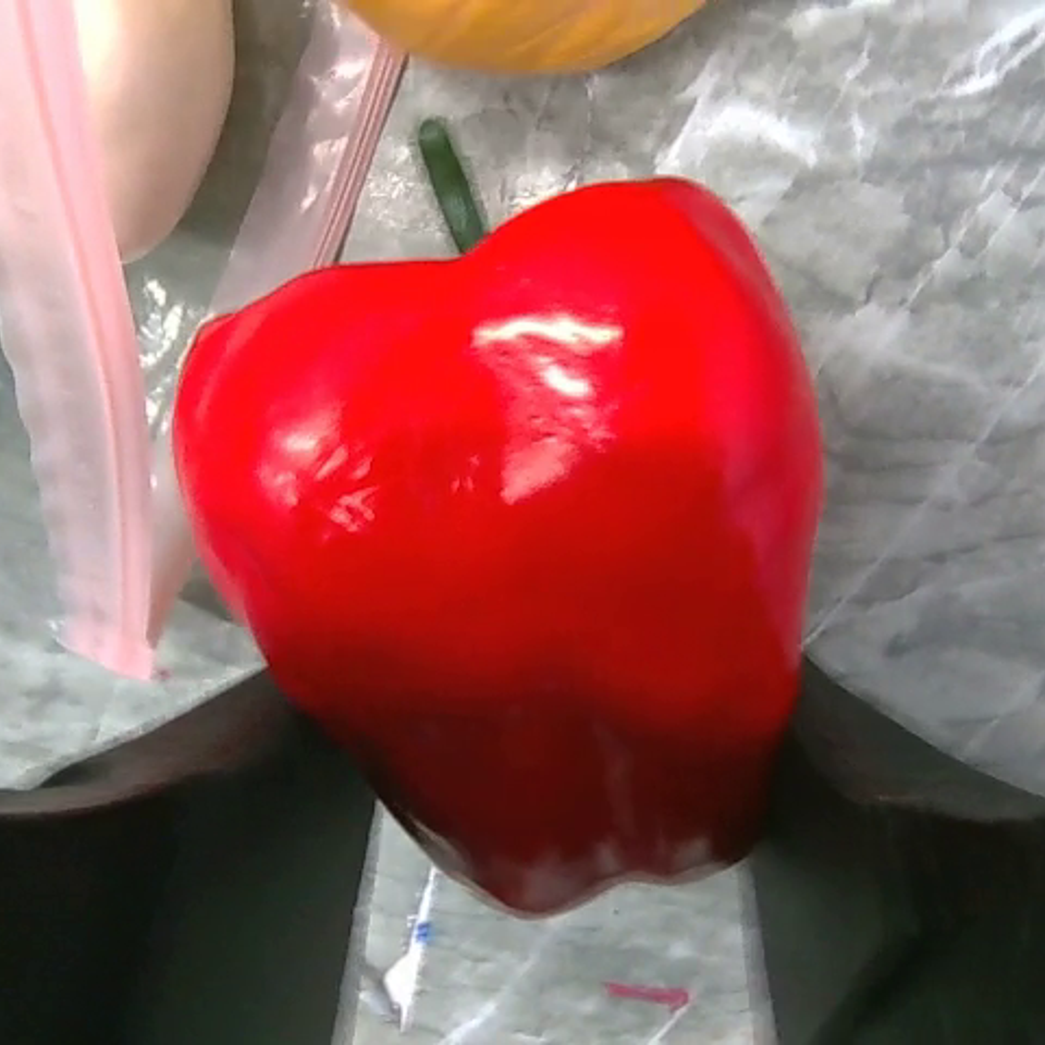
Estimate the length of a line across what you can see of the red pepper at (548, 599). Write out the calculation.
True size ≈ 7.8 cm
Edge pixels: (442, 260), (636, 879)
Size in pixels = √((636 - 442)² + (879 - 260)²) = 649 px
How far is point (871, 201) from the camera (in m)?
0.137
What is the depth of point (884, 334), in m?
0.141
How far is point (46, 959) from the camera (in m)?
0.055
